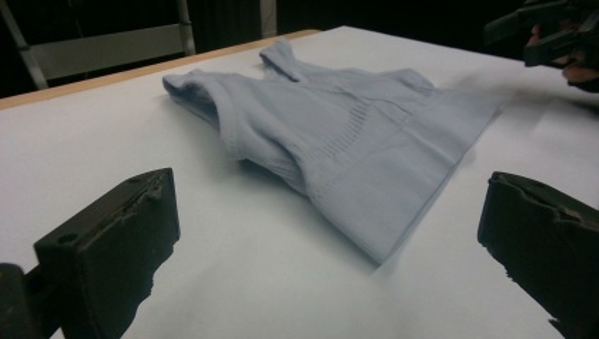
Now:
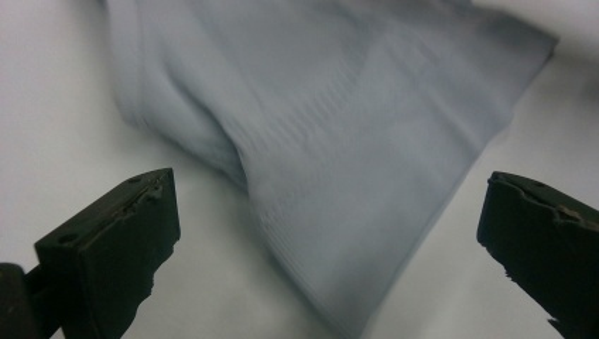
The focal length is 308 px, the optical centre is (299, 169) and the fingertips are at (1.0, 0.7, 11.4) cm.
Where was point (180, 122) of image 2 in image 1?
[260, 149]
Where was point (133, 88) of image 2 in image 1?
[232, 134]
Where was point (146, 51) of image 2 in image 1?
[238, 116]
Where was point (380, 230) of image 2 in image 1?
[390, 207]
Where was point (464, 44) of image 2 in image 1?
[431, 108]
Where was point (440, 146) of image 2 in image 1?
[424, 162]
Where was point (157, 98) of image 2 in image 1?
[246, 138]
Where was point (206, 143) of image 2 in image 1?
[276, 160]
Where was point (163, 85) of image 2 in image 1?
[249, 131]
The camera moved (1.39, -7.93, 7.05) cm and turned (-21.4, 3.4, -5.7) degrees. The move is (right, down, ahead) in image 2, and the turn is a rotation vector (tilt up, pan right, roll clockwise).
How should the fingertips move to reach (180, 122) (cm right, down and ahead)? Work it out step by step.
Match in image 1: (260, 149)
Lens distortion: small
Without the rotation = (260, 149) rotated by (21.4, -3.4, 5.7) degrees = (245, 18)
Disparity in y = 18 − 122 = -104 px
Pixels from centre = 18 − 169 = -151 px
Depth = (focal length × move down − pixels from centre × move ahead) ÷ disparity = (308 × (-7.93) − (-151) × 7.05) ÷ (-104) = (-2442.44 − (-1064.55)) ÷ (-104) = -1377.89 ÷ (-104) = 13.2 cm
Right of the camera = (x − centre x) × depth ÷ focal length = (180 − 299) × 13.2 ÷ 308 = -5.1 cm
Down from the camera = (y − centre y) × depth ÷ focal length = (122 − 169) × 13.2 ÷ 308 = -2.0 cm
Offset = (right, down, depth) − fingertips = (-5.1, -2.0, 13.2) − (1.0, 0.7, 11.4) = (-6.1, -2.7, 1.8) cm
Between the fingers? no
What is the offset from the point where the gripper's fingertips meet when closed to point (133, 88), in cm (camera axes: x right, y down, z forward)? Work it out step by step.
Match in image 1: (232, 134)
Lens distortion: small
Without the rotation = (232, 134) rotated by (21.4, -3.4, 5.7) degrees = (213, -4)
Disparity in y = -4 − 88 = -92 px
Pixels from centre = -4 − 169 = -173 px
Depth = (focal length × move down − pixels from centre × move ahead) ÷ disparity = (308 × (-7.93) − (-173) × 7.05) ÷ (-92) = (-2442.44 − (-1219.65)) ÷ (-92) = -1222.79 ÷ (-92) = 13.3 cm
Right of the camera ≈ -7.3 cm
Down from the camera ≈ -3.6 cm
Offset = (right, down, depth) − fingertips = (-7.3, -3.6, 13.3) − (1.0, 0.7, 11.4) = (-8.3, -4.3, 1.9) cm
Between the fingers? no
